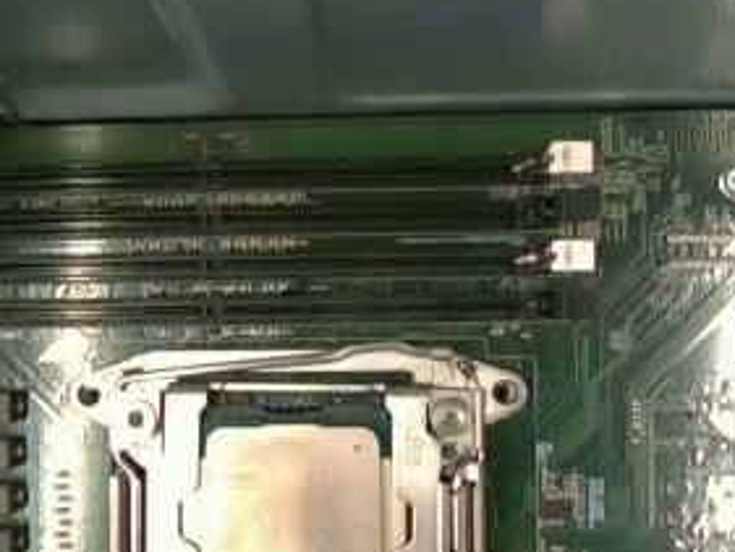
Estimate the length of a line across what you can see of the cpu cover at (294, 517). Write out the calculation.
Physical span ≈ 8.1 cm
Edge pixels: (116, 517), (485, 517)
Span in the image = 485 - 116 = 369 px
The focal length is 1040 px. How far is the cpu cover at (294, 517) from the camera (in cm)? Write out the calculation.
Depth = focal length * physical span / span in the image = 1040 * 8.1 / 369 = 22.8 cm
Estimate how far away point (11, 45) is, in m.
0.192
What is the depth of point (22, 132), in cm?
24.2
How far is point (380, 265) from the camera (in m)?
0.233
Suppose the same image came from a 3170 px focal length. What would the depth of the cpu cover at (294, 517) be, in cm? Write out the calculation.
Depth = focal length * physical span / span in the image = 3170 * 8.1 / 369 = 69.6 cm
